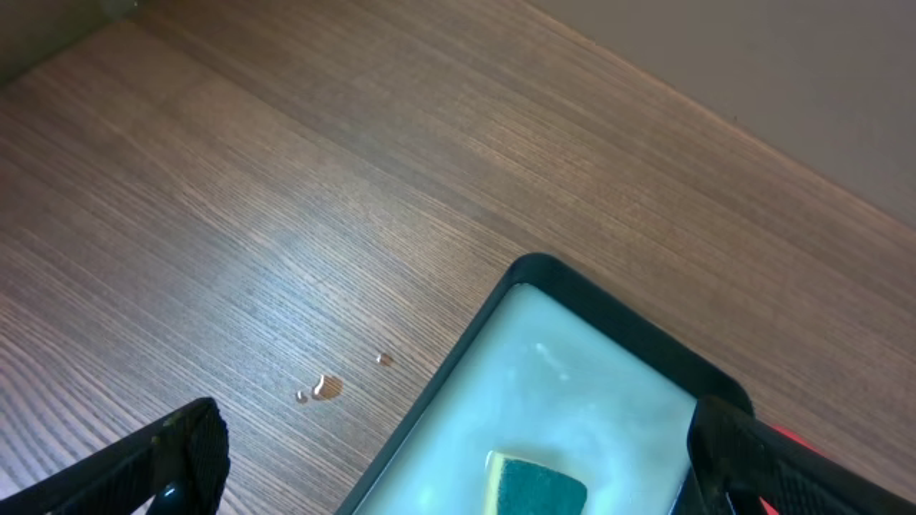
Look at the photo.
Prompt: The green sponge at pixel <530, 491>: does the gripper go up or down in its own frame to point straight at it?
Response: Down.

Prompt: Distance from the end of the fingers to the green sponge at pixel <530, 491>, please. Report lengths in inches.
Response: 8.1 inches.

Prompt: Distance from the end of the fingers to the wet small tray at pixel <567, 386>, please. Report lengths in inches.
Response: 9.8 inches.

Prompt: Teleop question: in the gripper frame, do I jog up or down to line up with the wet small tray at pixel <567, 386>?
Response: Down.

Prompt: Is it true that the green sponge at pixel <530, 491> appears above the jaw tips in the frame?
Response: No.

